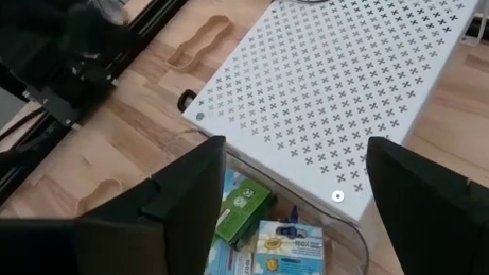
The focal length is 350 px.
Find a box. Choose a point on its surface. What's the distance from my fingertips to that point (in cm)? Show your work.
Where the fingertips would meet: pixel (297, 149), depth ≈ 10.9 cm
Box: pixel (289, 254), depth ≈ 34.9 cm
Ahead = object depth - fingertip depth = 34.9 - 10.9 = 24.0 cm
Right of the fingertips ≈ 1.5 cm
Down from the fingertips ≈ 14.8 cm
Total distance = √(ahead² + right² + down²) = √(24.0² + 1.5² + 14.8²) = 28.2 cm
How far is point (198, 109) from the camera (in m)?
0.379
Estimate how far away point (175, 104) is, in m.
0.593
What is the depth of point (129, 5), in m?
0.821
